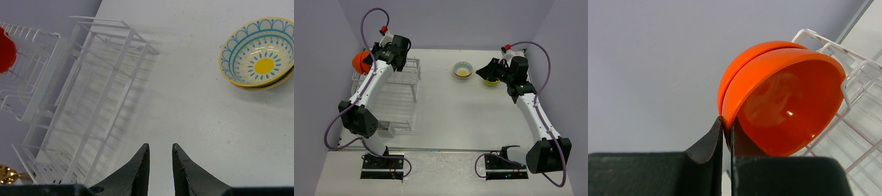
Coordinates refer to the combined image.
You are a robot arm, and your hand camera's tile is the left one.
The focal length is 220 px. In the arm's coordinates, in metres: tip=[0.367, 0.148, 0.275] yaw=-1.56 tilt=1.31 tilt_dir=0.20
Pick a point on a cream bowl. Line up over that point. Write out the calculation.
Cream bowl: pixel (262, 52)
Where the gripper would land: (258, 175)
Offset right in the picture ≈ 0.044 m
Offset up in the picture ≈ 0.202 m
Picture right, in the arm's axes = (cos(yaw), sin(yaw)) = (cos(-1.56), sin(-1.56)) = (0.011, -1.000)
Picture up, in the arm's axes = (-sin(yaw), cos(yaw)) = (1.000, 0.011)
Move = offset right · picture right + offset up · picture up = 0.044 · (0.011, -1.000) + 0.202 · (1.000, 0.011) = (0.202, -0.042) m
Target = tip + move = (0.367, 0.148) + (0.202, -0.042) = (0.569, 0.106) m
Length of the move = √(0.202² + (-0.042)²) = 0.206 m
Lined up before moving (within 0.02 m)? 0.206 ≥ 0.02, so no
